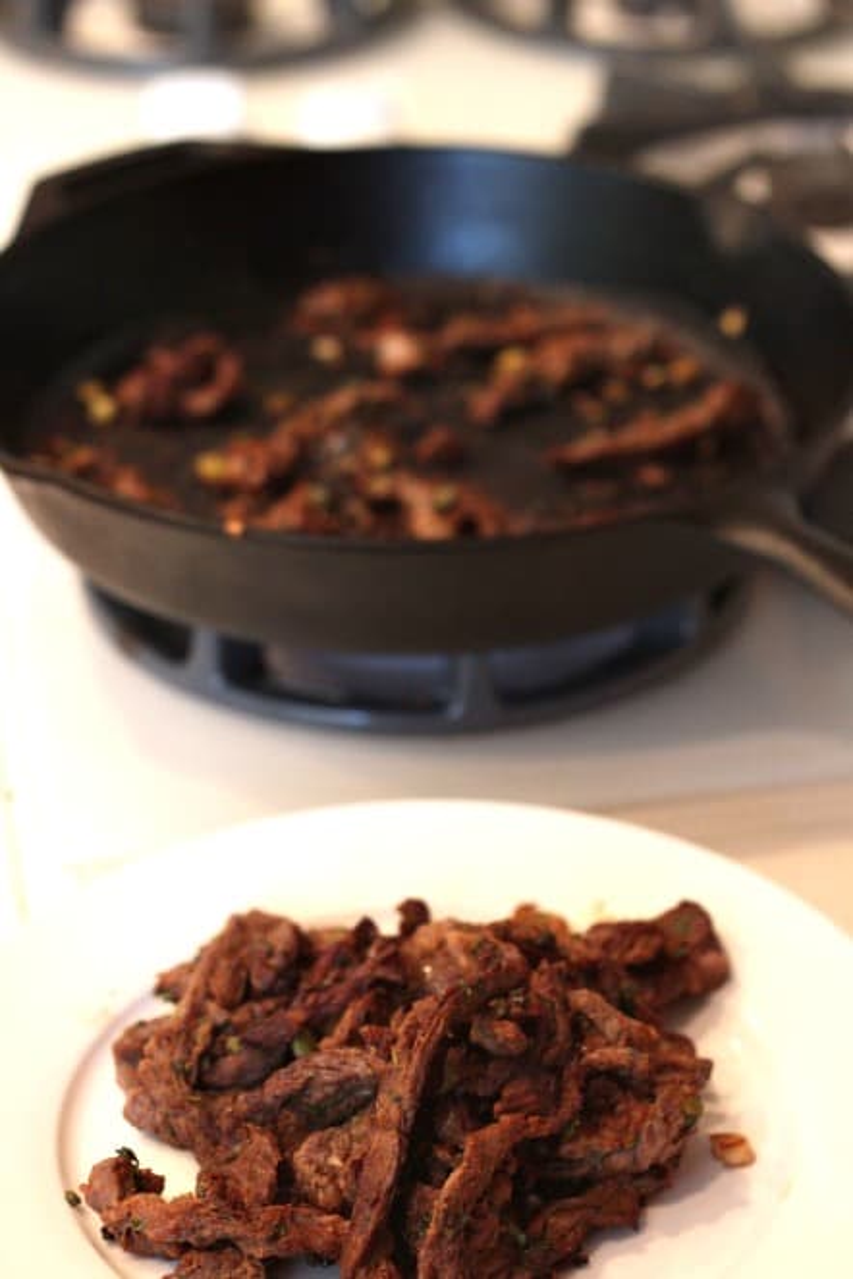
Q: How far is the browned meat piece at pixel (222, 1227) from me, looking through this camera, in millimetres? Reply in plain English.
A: Measured from the camera, the browned meat piece at pixel (222, 1227) is 751 mm away.
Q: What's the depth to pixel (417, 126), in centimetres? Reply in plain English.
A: Pixel (417, 126) sits 138.3 cm from the camera.
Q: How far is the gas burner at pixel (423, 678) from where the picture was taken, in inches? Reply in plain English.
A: The gas burner at pixel (423, 678) is at a depth of 38.3 in.
